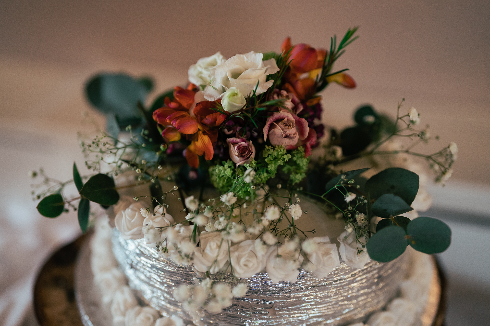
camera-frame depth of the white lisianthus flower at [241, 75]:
0.26 meters
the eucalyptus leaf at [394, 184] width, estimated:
0.04 meters
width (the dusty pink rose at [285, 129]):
0.03 meters
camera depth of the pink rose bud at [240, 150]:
0.27 meters
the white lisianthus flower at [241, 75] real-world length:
0.06 meters
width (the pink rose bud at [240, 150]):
0.02 meters
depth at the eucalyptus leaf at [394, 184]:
0.30 meters
